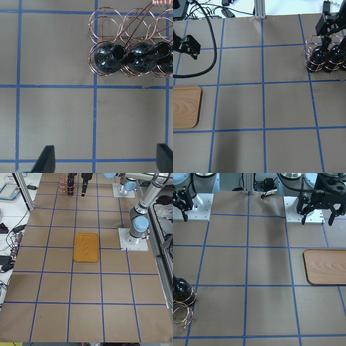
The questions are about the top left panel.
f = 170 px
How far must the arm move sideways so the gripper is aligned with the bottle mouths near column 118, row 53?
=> Roughly 3.4 cm to the right.
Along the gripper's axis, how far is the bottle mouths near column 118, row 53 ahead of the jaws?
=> 13.9 cm or so.
